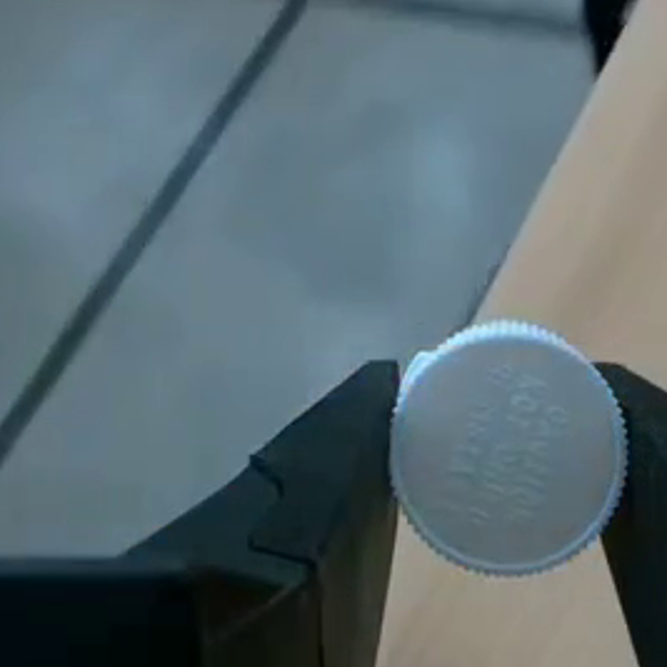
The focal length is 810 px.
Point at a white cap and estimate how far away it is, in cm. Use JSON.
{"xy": [508, 445], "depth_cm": 8.9}
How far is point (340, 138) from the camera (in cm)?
183.6
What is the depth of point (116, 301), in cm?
182.4
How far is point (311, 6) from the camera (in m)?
2.110
